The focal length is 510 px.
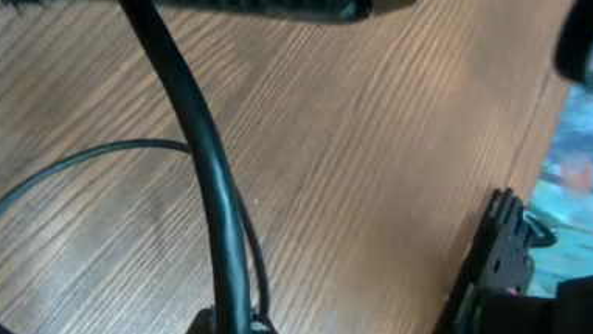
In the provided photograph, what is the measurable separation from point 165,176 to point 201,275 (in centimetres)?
7.5

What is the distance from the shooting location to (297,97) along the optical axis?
426 mm

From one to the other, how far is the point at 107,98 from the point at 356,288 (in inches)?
10.15

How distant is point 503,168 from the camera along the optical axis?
602 mm

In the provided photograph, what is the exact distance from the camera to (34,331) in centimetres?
28.2

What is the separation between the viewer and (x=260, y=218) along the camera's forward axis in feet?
1.278

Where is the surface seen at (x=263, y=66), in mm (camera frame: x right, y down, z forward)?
(-28, -82, 408)

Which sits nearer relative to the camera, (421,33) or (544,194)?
(421,33)

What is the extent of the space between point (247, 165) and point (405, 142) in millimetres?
185

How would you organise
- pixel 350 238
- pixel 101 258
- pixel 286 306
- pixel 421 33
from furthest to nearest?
pixel 421 33, pixel 350 238, pixel 286 306, pixel 101 258

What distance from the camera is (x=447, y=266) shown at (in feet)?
1.699

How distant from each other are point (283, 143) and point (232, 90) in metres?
0.061

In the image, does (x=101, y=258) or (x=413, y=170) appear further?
(x=413, y=170)

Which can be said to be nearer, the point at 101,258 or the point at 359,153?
the point at 101,258

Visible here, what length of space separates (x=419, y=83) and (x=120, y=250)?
1.140ft

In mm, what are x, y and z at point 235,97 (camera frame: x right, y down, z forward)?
(-48, -54, 388)

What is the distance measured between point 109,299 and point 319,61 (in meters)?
0.262

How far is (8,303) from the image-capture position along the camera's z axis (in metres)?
0.275

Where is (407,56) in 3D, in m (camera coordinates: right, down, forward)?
(0.110, -0.112, 0.522)

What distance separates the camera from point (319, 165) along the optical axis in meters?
0.432

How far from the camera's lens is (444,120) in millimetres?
545

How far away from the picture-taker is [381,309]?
0.456m

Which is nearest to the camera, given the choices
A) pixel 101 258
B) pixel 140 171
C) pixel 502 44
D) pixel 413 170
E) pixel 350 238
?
pixel 101 258
